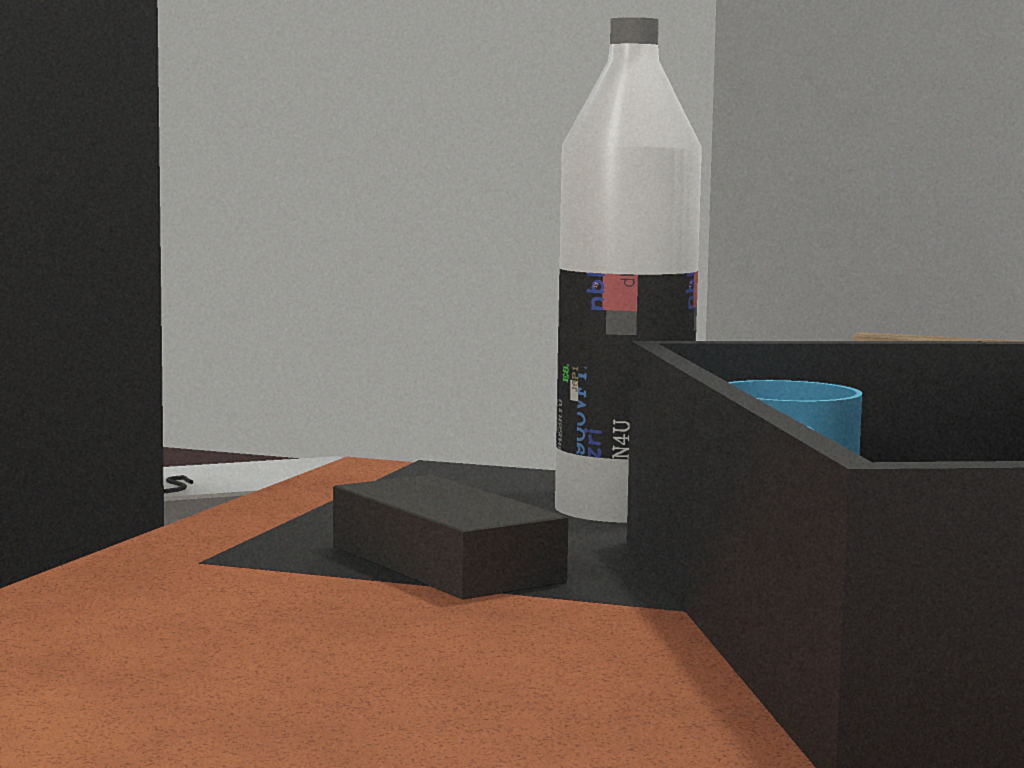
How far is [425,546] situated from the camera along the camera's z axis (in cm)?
91.8

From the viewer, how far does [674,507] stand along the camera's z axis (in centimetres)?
90.0

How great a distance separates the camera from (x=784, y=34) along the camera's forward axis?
5.609m

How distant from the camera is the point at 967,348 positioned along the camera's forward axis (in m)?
1.025

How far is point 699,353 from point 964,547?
38.8 centimetres

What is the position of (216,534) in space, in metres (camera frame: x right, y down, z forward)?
(-0.176, 0.090, 1.033)

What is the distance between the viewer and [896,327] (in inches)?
202.07

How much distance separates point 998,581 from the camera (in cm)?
63.3

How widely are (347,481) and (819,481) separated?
0.593 meters

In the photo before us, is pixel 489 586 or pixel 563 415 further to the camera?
pixel 563 415

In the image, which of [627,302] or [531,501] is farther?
[531,501]

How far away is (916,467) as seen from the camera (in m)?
0.625

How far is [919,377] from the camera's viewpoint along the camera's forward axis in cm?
102.4

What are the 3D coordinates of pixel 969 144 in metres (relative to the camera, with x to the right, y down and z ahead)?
(1.265, -0.662, 4.795)

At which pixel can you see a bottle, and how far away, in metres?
[620,261], 1.059 metres

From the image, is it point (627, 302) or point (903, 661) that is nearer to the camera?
point (903, 661)

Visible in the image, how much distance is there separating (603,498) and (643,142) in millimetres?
221

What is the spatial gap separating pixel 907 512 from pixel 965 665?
0.063 metres
